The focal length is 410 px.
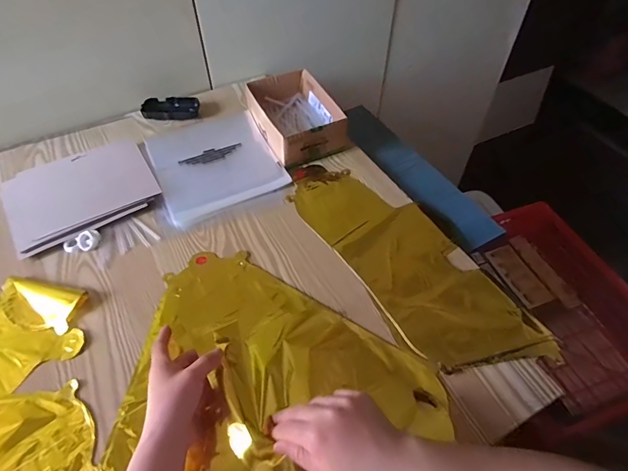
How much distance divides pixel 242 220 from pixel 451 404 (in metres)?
0.39

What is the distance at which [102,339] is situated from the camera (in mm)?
516

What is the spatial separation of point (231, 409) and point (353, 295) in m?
0.22

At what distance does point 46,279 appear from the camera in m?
0.57

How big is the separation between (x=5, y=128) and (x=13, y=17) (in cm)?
19.5

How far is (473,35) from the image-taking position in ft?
4.74

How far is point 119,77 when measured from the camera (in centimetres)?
78.3

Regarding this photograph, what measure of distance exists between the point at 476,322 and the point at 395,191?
250 mm

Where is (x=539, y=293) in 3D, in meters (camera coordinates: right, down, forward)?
(0.557, 0.143, 1.028)

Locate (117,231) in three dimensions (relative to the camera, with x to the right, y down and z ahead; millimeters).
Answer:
(-306, -6, 621)

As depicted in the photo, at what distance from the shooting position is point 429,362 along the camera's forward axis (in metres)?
0.50

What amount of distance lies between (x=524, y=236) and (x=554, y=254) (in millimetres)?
83

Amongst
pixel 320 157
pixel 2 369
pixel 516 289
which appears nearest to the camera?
pixel 2 369

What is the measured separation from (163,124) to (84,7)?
0.23m

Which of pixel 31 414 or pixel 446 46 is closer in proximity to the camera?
pixel 31 414

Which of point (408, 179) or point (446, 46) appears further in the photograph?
point (446, 46)

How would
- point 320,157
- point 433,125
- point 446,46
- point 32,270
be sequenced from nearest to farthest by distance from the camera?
point 32,270 < point 320,157 < point 446,46 < point 433,125

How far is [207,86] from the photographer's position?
0.88 meters

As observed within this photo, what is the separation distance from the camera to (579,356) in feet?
3.14

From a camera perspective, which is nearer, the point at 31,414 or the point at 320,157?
the point at 31,414

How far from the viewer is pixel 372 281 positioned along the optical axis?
575mm

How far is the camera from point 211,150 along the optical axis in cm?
73.1

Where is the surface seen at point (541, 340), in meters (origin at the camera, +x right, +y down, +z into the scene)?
(0.287, 0.132, 0.523)
